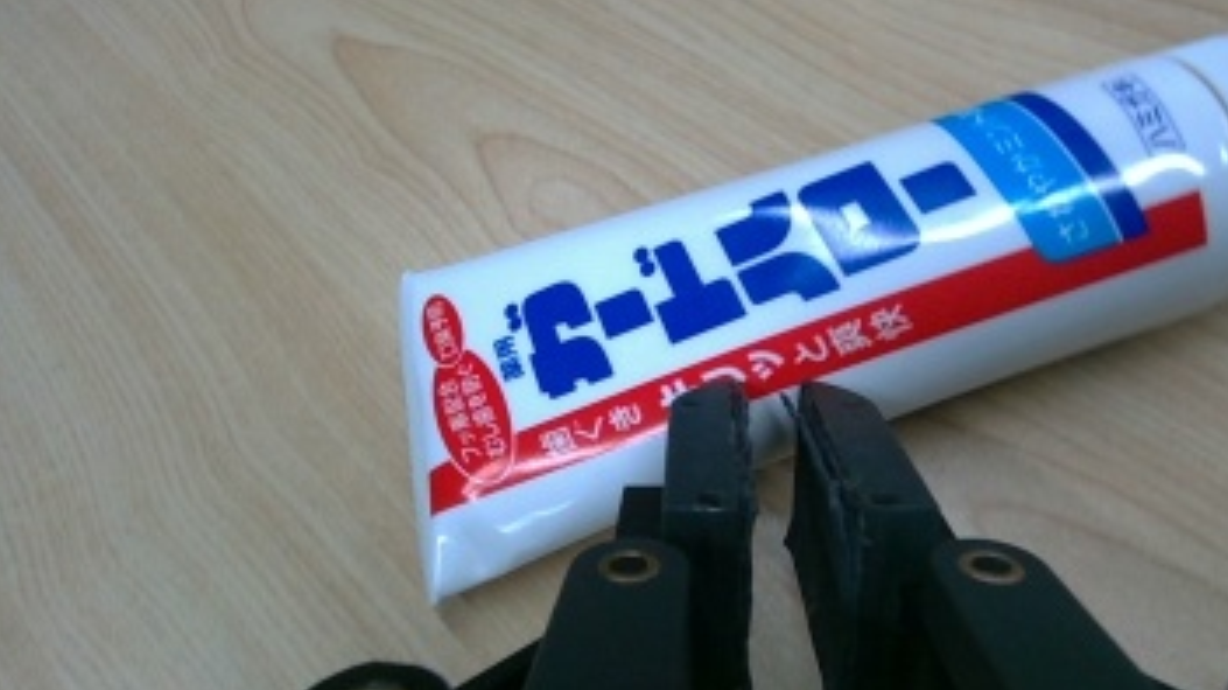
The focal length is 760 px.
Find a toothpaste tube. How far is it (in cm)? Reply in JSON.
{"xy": [935, 257], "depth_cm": 10.9}
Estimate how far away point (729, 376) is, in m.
0.09
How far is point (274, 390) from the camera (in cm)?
14.5
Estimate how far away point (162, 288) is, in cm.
15.9
